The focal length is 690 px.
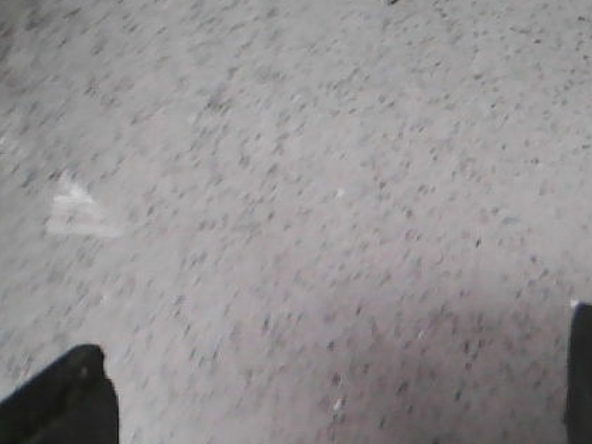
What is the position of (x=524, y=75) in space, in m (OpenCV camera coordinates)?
(0.092, -0.059, 0.274)

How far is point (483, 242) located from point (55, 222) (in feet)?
0.511

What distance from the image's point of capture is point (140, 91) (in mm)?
275

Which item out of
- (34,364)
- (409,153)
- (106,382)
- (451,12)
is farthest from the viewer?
(451,12)

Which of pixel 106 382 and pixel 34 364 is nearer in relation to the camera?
pixel 106 382

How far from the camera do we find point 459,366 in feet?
0.783

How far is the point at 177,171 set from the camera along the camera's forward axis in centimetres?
26.3

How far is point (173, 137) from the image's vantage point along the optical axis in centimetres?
26.8

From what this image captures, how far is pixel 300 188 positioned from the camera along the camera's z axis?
260mm

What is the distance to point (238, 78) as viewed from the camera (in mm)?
276

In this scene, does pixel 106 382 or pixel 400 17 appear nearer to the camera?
pixel 106 382

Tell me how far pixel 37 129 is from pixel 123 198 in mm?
45

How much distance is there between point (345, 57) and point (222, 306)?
11.1 cm

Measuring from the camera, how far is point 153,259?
0.253m

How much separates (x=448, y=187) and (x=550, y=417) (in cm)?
8.8

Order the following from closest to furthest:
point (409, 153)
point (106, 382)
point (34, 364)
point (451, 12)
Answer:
1. point (106, 382)
2. point (34, 364)
3. point (409, 153)
4. point (451, 12)

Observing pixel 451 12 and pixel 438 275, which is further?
pixel 451 12

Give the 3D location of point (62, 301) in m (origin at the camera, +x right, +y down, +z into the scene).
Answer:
(-0.081, 0.028, 0.249)

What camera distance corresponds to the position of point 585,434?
0.111 meters

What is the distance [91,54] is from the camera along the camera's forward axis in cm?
28.0

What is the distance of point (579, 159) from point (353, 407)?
5.00 inches

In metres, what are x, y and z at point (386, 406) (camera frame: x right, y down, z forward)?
(0.031, 0.062, 0.236)

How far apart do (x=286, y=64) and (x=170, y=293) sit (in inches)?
3.97
